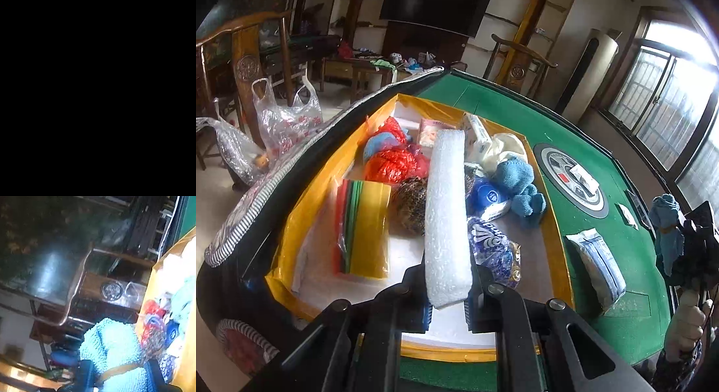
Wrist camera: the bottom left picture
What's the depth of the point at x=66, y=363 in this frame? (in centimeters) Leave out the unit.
277.6
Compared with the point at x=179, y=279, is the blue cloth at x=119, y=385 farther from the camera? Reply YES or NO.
NO
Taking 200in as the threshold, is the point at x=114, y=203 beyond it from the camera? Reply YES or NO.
NO
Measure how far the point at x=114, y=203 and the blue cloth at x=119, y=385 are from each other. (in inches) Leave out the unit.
140.5
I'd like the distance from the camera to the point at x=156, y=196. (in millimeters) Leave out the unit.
1848
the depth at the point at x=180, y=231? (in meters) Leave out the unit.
0.460
